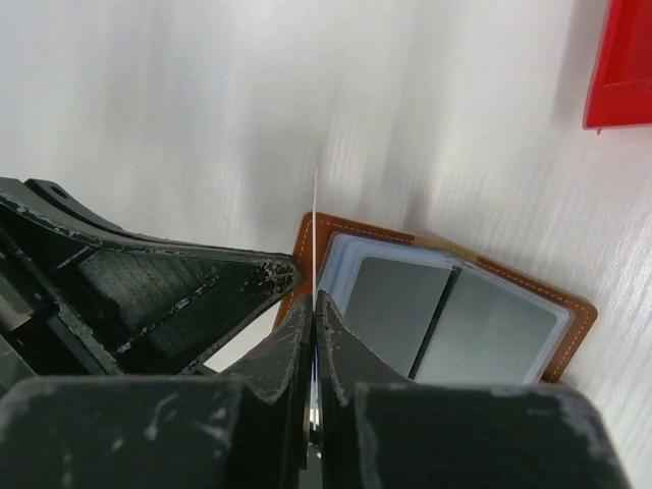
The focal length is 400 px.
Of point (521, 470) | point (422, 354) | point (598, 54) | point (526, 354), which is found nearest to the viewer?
point (521, 470)

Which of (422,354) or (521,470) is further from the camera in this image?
(422,354)

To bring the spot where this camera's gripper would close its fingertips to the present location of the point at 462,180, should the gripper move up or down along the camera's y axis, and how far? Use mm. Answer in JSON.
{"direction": "up", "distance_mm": 55}

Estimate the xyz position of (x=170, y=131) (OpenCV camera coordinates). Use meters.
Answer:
(-0.112, -0.084, 0.287)

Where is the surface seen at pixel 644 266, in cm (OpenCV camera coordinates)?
(14.3, 0.8, 17.7)

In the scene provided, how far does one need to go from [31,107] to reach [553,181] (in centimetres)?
42.0

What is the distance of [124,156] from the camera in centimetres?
31.1

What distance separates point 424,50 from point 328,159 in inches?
3.02

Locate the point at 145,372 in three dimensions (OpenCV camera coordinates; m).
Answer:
(-0.071, 0.049, 0.156)

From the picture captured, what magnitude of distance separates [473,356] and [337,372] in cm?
14.7

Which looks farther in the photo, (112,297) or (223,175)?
(223,175)

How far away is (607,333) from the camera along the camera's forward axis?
18.7cm

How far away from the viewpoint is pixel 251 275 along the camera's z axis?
171 mm

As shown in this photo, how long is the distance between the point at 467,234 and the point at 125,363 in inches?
6.62

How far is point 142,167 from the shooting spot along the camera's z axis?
0.997 feet

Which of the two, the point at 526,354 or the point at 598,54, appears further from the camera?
the point at 526,354

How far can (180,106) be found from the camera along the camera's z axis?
279mm

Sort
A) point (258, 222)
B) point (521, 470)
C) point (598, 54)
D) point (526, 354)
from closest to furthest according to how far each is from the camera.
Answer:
point (521, 470) < point (598, 54) < point (526, 354) < point (258, 222)

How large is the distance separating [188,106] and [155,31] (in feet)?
0.202

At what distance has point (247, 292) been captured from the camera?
170mm

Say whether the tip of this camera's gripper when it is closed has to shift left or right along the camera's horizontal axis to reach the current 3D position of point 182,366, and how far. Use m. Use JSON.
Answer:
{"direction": "left", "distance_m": 0.055}

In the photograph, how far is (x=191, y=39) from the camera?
0.268 meters

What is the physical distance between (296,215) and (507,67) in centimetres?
13.8

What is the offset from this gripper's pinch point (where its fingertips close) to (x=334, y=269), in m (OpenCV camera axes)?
(0.007, -0.011, 0.020)

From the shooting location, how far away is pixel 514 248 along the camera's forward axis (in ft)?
0.654

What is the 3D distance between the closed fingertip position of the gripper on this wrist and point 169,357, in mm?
65

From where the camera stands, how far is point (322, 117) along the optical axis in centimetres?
23.4
